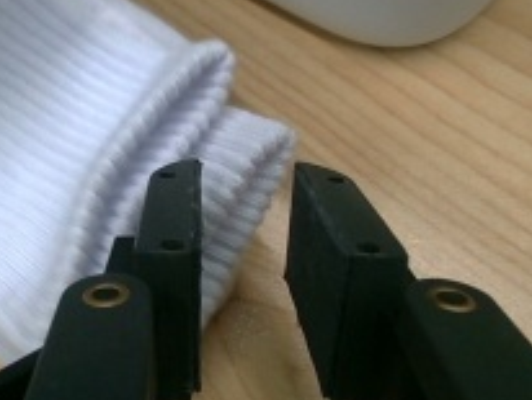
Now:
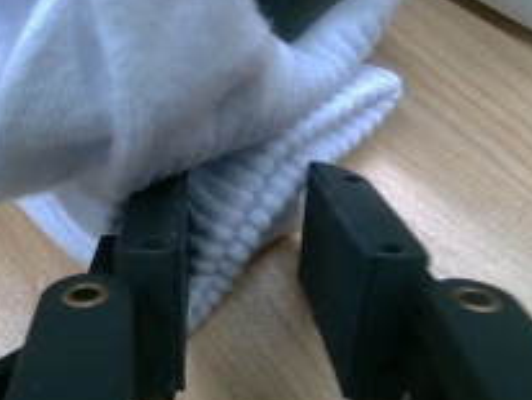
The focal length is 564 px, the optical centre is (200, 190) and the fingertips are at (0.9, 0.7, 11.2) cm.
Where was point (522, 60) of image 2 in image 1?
[329, 58]
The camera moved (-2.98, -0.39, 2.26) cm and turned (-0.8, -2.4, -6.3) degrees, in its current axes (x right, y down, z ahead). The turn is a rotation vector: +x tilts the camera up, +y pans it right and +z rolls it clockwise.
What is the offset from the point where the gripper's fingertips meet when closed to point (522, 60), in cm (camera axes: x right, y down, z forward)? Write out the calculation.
Same point in image 1: (329, 58)
Lens distortion: small
Corrected for the turn = (329, 58) rotated by (0.8, 2.4, 6.3) degrees = (369, 65)
Disparity in x = 369 - 522 = -153 px
Pixels from centre = 369 - 200 = 169 px
Depth = (focal length * move right - pixels from centre * move ahead) / disparity = (564 * (-2.98) - 169 * 2.26) / (-153) = (-1680.72 - 381.94) / (-153) = -2062.66 / (-153) = 13.5 cm
Right of the camera = (x - centre x) * depth / focal length = (522 - 200) * 13.5 / 564 = 7.7 cm
Down from the camera = (y - centre y) * depth / focal length = (60 - 190) * 13.5 / 564 = -3.1 cm
From the fingertips = (right, down, depth) - fingertips = (7.7, -3.1, 13.5) - (0.9, 0.7, 11.2) = (6.8, -3.8, 2.3) cm
Between the fingers? no
